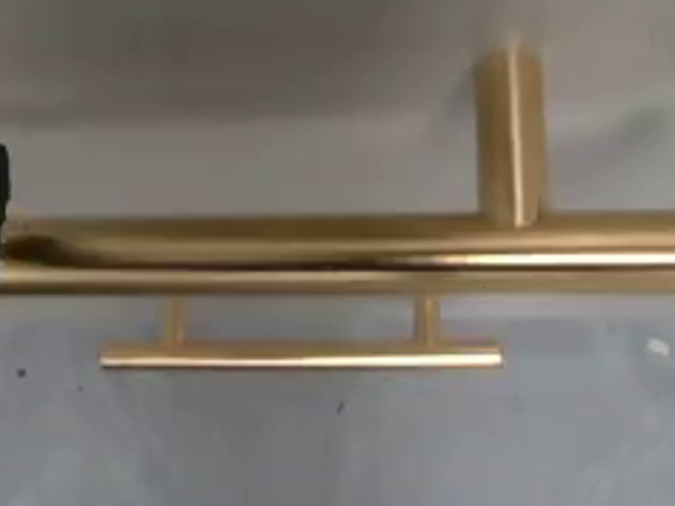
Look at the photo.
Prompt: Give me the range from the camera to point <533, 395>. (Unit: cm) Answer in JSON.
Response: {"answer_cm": 55.4}

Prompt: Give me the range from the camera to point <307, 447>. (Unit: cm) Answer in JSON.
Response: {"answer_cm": 55.3}

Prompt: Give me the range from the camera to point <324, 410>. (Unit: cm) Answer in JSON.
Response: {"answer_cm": 55.7}

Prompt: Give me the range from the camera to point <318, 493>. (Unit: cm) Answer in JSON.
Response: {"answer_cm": 54.7}

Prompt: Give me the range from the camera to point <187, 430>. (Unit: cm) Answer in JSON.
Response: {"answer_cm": 55.9}

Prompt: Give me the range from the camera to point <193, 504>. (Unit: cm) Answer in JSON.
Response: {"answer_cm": 55.0}

